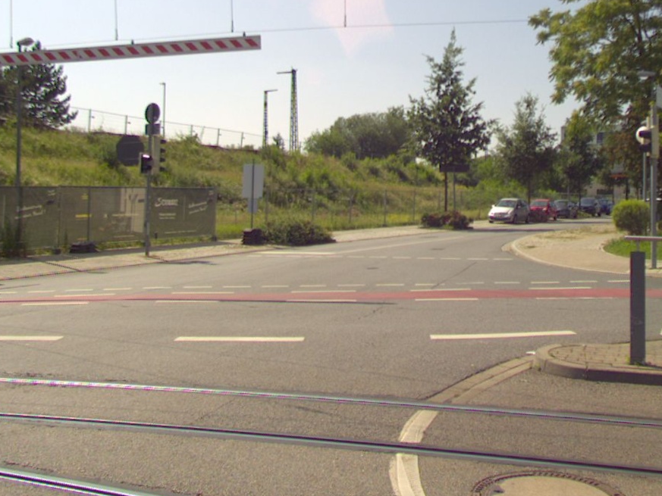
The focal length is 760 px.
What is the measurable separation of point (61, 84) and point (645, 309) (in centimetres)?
6656

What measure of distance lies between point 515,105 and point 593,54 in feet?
58.3

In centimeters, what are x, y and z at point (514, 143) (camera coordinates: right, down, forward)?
(1287, -707, 5185)

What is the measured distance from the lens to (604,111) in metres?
29.9

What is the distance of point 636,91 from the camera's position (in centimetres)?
3093

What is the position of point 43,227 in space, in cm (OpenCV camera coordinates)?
(-832, -61, 2245)

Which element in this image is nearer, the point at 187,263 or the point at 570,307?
the point at 570,307

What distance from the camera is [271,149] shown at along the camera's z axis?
66840mm

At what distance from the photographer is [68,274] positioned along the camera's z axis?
61.0 ft

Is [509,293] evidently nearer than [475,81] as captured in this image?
Yes

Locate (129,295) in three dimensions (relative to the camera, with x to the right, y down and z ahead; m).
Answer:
(-3.35, 0.76, 12.92)

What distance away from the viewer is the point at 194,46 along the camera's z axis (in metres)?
13.6

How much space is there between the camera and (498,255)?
20.7 meters

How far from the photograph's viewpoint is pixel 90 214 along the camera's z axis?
23.7m

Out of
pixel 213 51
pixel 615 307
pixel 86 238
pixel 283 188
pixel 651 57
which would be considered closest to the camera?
pixel 615 307

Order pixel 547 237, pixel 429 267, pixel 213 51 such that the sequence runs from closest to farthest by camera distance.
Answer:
pixel 213 51, pixel 429 267, pixel 547 237

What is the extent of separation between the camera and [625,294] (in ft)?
38.9

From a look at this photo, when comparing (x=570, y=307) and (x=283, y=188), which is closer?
(x=570, y=307)

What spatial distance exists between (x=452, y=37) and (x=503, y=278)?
28.0 m

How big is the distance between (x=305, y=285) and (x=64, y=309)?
4.28 meters

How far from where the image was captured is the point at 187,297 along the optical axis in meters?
12.5

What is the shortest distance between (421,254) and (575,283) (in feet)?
28.8

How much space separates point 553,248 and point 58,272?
1355cm
